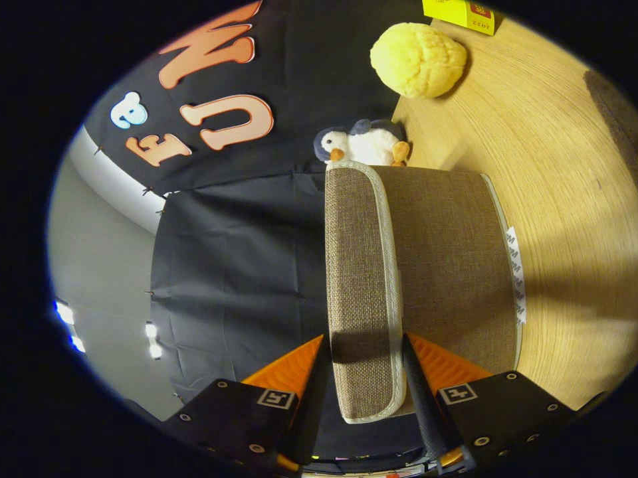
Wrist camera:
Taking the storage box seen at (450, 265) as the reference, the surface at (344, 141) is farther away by 285 mm.
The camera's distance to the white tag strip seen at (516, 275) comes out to 139 mm.
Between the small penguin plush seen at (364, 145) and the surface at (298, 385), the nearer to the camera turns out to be the surface at (298, 385).
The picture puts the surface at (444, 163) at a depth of 279 mm.
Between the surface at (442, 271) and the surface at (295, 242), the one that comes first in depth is the surface at (442, 271).
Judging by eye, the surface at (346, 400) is 112 mm from the camera.
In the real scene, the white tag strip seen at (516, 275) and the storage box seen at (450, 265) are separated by 79 mm, point to point.
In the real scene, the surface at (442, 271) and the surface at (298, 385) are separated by 141 mm, point to point.
